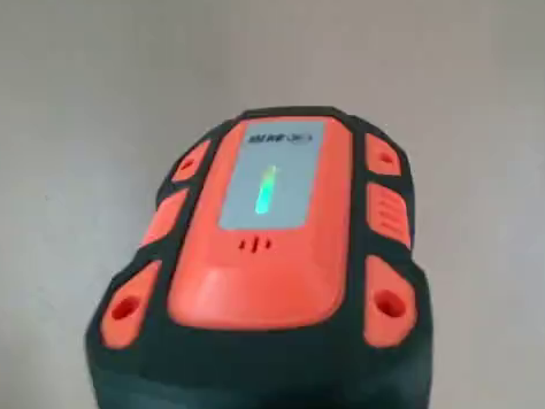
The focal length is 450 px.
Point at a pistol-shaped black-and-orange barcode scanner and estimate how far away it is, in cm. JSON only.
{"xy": [258, 342], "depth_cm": 7.1}
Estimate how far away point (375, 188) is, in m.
0.099
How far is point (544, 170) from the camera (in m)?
0.281
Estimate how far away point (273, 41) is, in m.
0.272
